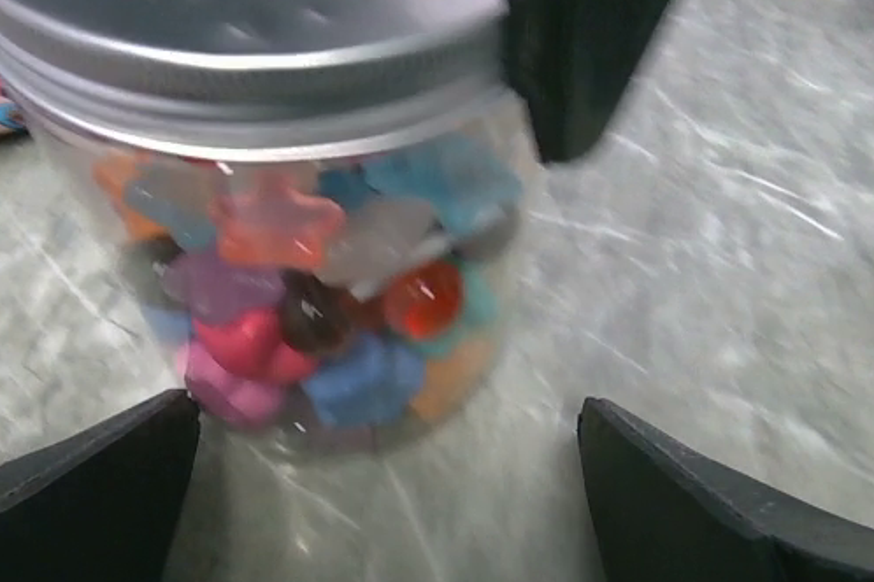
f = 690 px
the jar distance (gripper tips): 89 mm
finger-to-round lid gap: 94 mm
